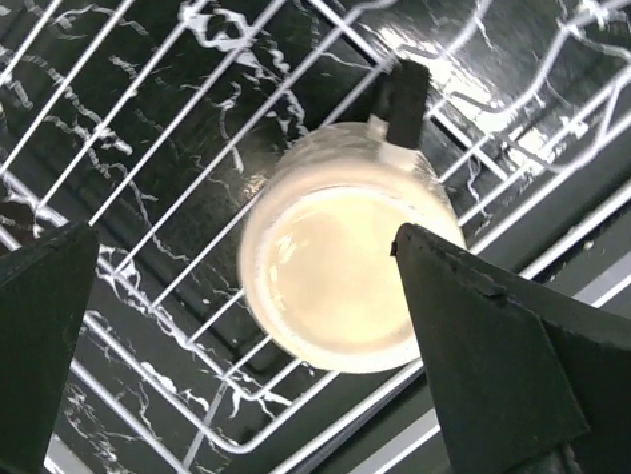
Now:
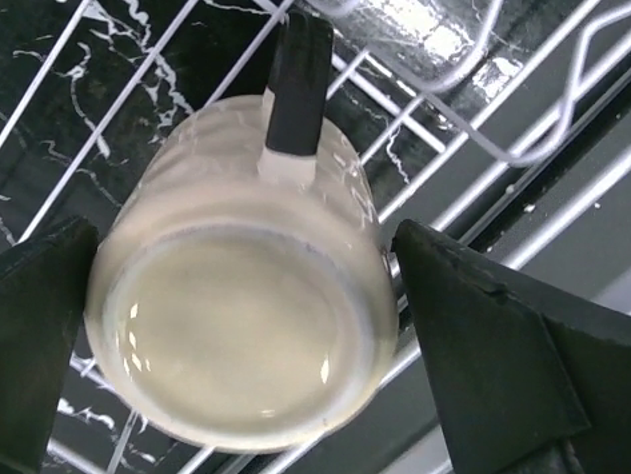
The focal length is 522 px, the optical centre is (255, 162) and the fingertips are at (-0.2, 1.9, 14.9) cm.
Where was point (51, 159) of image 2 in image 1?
[196, 170]
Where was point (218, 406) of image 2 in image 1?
[336, 329]
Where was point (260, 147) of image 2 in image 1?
[377, 144]
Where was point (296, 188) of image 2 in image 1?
[404, 170]
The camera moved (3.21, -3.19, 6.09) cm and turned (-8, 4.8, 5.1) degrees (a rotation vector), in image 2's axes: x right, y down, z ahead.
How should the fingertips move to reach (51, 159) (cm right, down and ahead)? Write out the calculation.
Match in image 1: (196, 170)
Lens distortion: small
Corrected for the turn = (196, 170) rotated by (8, -4.8, -5.1) degrees = (148, 104)
Parallax in x = 148 − 51 = 97 px
Pixels from centre = 148 − 255 = -107 px
Depth = (focal length × move right − pixels from centre × move ahead) ÷ parallax = (522 × 3.21 − (-107) × 6.09) ÷ 97 = (1675.62 − (-651.63)) ÷ 97 = 2327.25 ÷ 97 = 24.0 cm
Right of the camera = (x − centre x) × depth ÷ focal length = (51 − 255) × 24.0 ÷ 522 = -9.4 cm
Down from the camera = (y − centre y) × depth ÷ focal length = (159 − 162) × 24.0 ÷ 522 = -0.1 cm
Offset = (right, down, depth) − fingertips = (-9.4, -0.1, 24.0) − (-0.2, 1.9, 14.9) = (-9.2, -2.0, 9.1) cm
If I closed now, would that point be between the fingertips? no
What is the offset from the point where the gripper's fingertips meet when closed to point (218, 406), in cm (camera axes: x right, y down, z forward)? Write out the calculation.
Match in image 1: (336, 329)
Lens distortion: small
Corrected for the turn = (336, 329) rotated by (8, -4.8, -5.1) degrees = (300, 245)
Parallax in y = 245 − 406 = -161 px
Pixels from centre = 245 − 162 = 83 px
Depth = (focal length × move down − pixels from centre × move ahead) ÷ parallax = (522 × (-3.19) − 83 × 6.09) ÷ (-161) = (-1665.18 − 505.47) ÷ (-161) = -2170.65 ÷ (-161) = 13.5 cm
Right of the camera = (x − centre x) × depth ÷ focal length = (218 − 255) × 13.5 ÷ 522 = -1.0 cm
Down from the camera = (y − centre y) × depth ÷ focal length = (406 − 162) × 13.5 ÷ 522 = 6.3 cm
Offset = (right, down, depth) − fingertips = (-1.0, 6.3, 13.5) − (-0.2, 1.9, 14.9) = (-0.8, 4.4, -1.4) cm
If I closed now, would that point be between the fingertips? maybe
